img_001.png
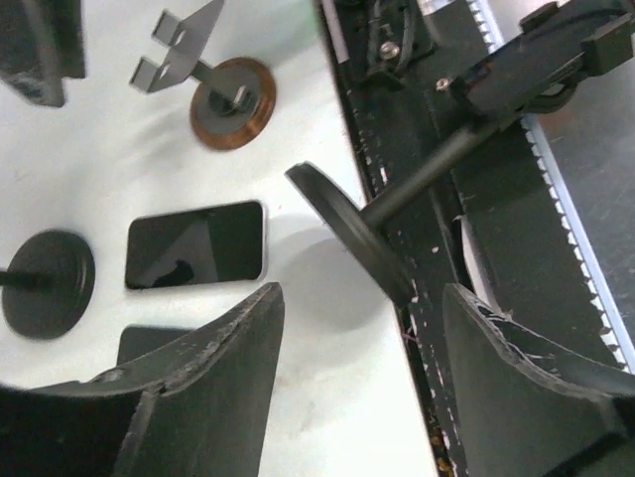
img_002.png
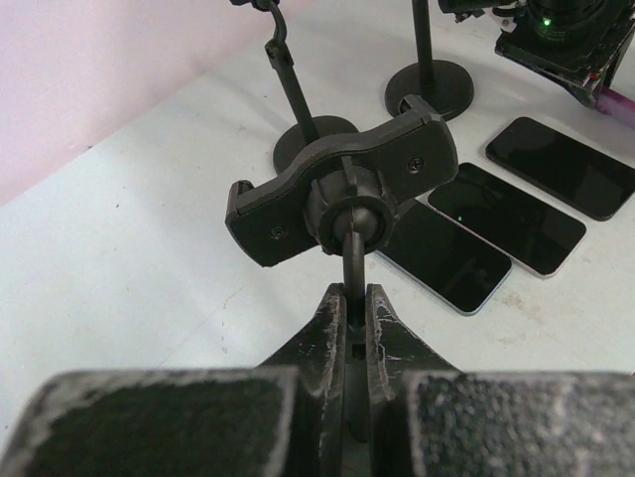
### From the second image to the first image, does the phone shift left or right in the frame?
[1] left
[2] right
[1] left

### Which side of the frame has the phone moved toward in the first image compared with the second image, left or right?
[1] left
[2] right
[1] left

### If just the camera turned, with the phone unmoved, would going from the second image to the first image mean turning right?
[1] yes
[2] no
[1] yes

